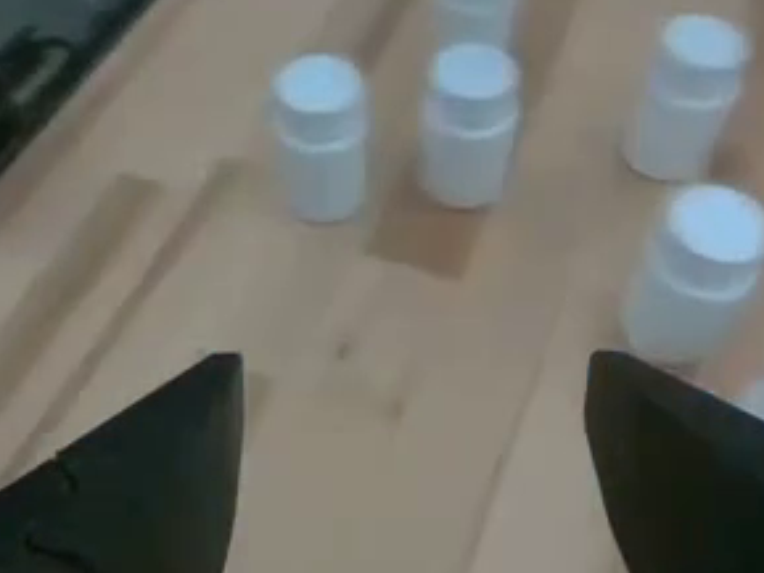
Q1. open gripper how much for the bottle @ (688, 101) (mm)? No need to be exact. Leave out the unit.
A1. 37

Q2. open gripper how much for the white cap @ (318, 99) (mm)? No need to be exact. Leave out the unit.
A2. 37

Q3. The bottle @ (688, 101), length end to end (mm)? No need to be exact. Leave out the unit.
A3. 76

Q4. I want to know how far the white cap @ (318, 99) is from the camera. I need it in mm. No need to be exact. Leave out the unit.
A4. 352

